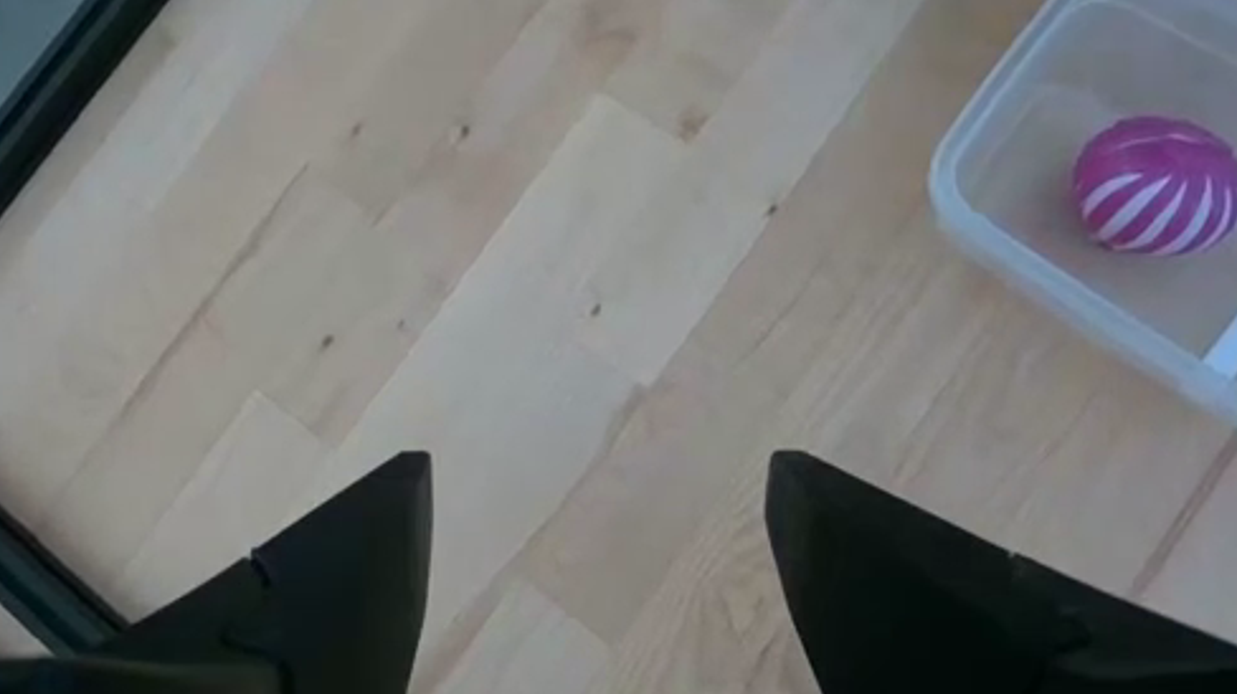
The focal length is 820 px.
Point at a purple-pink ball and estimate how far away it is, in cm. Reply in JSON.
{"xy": [1159, 178], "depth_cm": 27.7}
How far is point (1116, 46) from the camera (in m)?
0.336
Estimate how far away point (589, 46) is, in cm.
36.5
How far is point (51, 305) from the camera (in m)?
0.379
